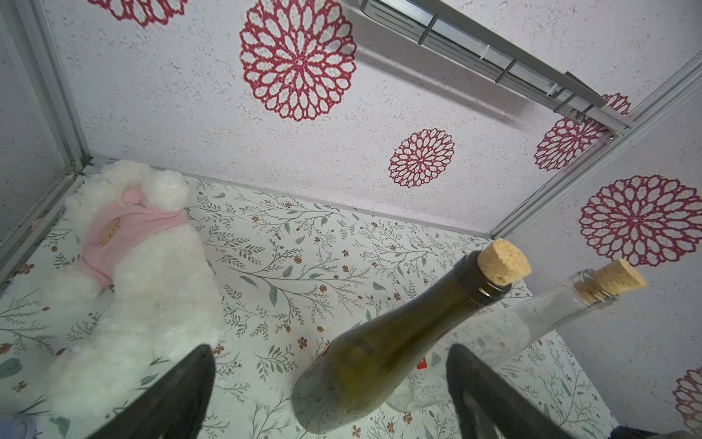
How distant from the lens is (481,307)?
0.148 metres

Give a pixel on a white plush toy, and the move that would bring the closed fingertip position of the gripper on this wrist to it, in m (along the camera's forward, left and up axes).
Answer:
[132,285], offset (0.197, 0.239, -0.026)

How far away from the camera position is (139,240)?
305 mm

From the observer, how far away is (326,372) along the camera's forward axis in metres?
0.254

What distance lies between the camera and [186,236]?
1.086 ft

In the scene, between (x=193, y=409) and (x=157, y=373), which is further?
(x=157, y=373)

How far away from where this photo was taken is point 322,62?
446 mm

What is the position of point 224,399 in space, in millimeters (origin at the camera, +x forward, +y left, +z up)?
(317, 141, -221)

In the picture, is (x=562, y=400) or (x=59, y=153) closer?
(x=59, y=153)

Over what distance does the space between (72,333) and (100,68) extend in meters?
0.381

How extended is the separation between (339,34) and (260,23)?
130 millimetres

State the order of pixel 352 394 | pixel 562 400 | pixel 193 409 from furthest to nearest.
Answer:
pixel 562 400
pixel 352 394
pixel 193 409

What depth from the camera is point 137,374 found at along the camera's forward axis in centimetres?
26.3

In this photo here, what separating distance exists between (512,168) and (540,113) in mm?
152

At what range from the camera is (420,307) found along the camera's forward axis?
0.175 m

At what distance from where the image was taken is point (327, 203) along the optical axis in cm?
63.6

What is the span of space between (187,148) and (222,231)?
19.0 centimetres

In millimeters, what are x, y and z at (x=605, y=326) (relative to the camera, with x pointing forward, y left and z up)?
(614, -682, -258)
